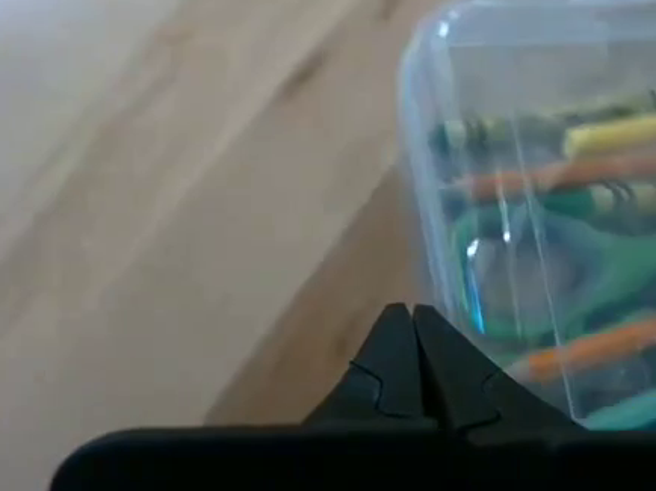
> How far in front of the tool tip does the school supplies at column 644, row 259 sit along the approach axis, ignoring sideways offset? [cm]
5.7 centimetres
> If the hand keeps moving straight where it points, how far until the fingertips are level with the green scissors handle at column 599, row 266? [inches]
2.0 inches
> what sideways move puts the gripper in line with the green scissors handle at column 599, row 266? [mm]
63 millimetres to the right
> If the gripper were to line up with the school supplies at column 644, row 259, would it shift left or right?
right
